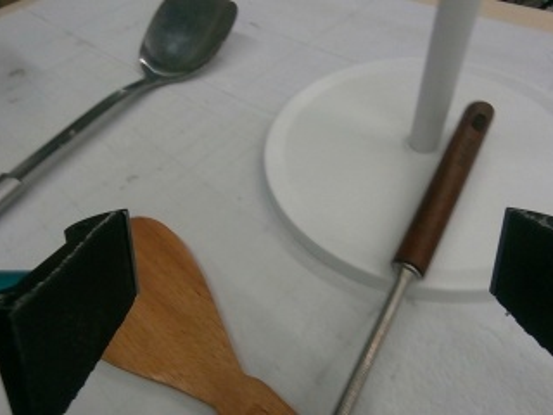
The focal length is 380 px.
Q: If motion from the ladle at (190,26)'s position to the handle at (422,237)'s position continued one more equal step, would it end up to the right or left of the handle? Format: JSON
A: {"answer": "right"}
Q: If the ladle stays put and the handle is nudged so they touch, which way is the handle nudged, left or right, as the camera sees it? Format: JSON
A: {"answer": "left"}
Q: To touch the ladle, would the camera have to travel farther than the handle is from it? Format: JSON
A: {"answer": "yes"}
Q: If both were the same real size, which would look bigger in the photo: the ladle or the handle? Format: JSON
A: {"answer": "the handle"}
